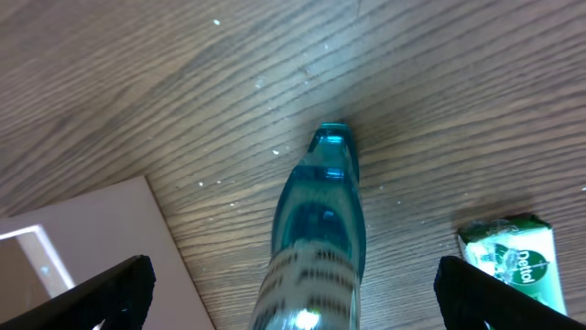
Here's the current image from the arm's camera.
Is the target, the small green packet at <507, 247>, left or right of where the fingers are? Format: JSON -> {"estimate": "right"}
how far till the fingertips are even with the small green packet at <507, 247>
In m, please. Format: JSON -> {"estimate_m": 0.093}
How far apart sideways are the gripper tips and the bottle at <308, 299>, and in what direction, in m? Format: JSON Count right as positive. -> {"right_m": 0.005}
